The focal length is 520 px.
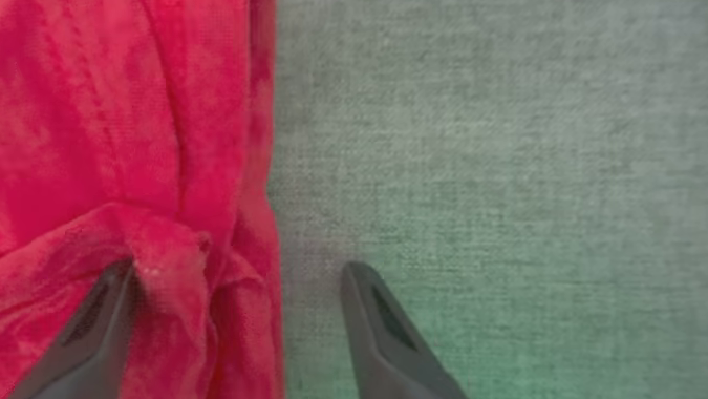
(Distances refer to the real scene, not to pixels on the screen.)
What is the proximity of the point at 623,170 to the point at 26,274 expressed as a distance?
0.372 ft

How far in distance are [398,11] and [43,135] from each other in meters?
0.074

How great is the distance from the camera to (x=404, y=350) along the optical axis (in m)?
0.081

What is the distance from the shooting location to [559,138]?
109 mm

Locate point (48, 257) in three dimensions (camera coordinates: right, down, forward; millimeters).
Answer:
(-56, 11, 87)

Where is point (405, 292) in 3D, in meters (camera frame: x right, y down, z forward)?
(0.010, 0.018, 0.107)

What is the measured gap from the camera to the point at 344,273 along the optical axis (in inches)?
4.03

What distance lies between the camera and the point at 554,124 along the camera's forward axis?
10.9cm

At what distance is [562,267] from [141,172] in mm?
80

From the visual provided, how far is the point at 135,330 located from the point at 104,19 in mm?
57

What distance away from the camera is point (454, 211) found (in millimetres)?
107

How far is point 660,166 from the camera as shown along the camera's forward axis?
10.9 centimetres

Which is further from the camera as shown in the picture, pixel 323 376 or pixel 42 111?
pixel 323 376

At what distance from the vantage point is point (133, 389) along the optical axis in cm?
9.3

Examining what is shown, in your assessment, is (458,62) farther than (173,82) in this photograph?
Yes

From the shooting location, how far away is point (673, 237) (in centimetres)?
10.9

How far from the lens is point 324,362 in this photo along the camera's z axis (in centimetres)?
10.7

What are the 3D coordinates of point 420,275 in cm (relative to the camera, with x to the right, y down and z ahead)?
(1.2, 1.5, 10.7)

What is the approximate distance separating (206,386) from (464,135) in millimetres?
69

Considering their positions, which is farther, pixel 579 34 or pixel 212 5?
pixel 579 34
